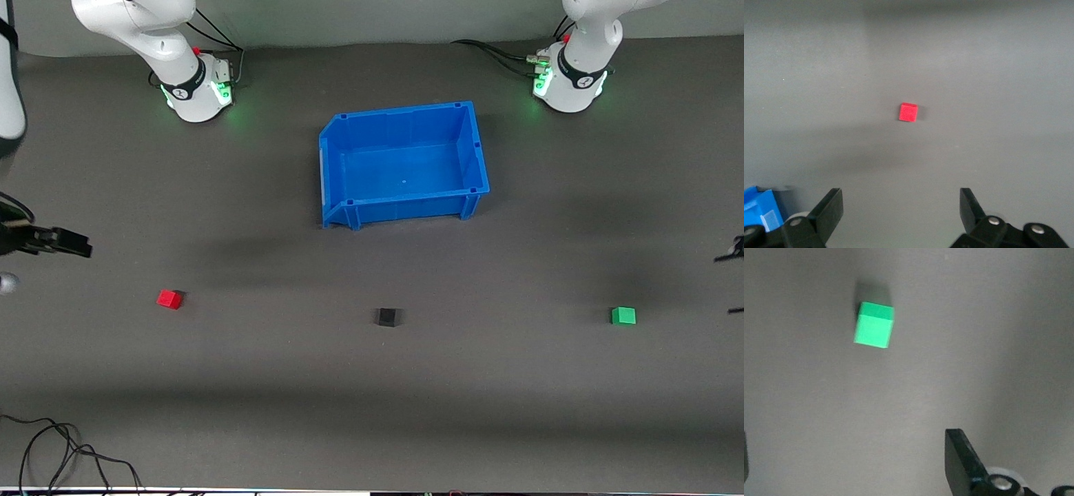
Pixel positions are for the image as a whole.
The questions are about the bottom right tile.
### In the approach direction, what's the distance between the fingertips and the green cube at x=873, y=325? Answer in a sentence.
In the pointing direction, the distance still to close between the jaws and the green cube at x=873, y=325 is 208 mm.

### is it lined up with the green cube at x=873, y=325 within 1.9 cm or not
no

